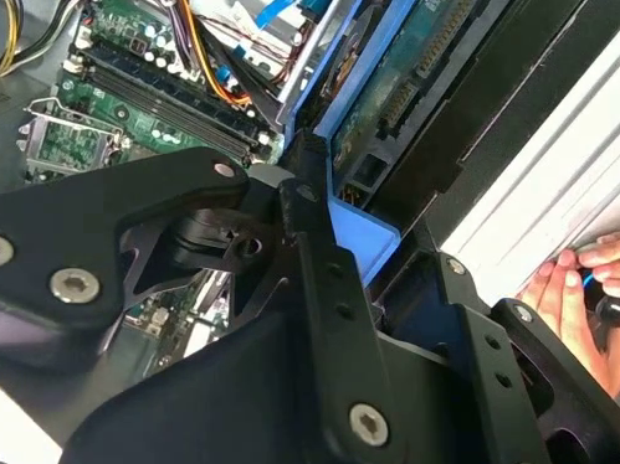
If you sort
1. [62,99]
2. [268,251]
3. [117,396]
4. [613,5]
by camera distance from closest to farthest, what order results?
1. [117,396]
2. [268,251]
3. [613,5]
4. [62,99]

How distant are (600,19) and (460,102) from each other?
0.121m

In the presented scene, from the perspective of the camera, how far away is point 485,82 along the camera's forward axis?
0.358 feet

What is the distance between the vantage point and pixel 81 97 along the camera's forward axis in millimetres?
375

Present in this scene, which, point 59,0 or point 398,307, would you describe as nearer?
point 398,307

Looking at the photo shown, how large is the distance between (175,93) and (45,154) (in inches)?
5.48

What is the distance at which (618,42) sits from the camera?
35.1 centimetres

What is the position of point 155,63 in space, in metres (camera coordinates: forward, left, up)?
(0.358, 0.113, 0.124)

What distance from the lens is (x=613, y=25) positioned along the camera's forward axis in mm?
186

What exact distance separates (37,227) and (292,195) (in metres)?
0.056

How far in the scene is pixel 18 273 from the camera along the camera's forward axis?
67mm

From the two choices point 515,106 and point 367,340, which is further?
point 515,106

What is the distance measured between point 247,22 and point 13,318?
0.275 metres

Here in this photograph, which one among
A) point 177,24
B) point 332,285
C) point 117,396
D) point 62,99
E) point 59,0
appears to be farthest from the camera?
point 62,99

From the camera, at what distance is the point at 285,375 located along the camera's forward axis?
0.252ft

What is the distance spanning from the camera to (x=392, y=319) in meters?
0.130

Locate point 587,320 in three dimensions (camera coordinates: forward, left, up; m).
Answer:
(0.427, -0.243, -0.078)

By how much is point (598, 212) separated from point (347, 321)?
1.401 ft

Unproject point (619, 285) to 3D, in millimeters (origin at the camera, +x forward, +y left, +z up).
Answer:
(399, -255, -44)

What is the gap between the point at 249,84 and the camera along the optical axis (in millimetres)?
306

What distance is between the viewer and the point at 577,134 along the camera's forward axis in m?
0.390

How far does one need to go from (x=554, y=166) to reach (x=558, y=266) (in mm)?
94

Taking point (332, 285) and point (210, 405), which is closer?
point (210, 405)
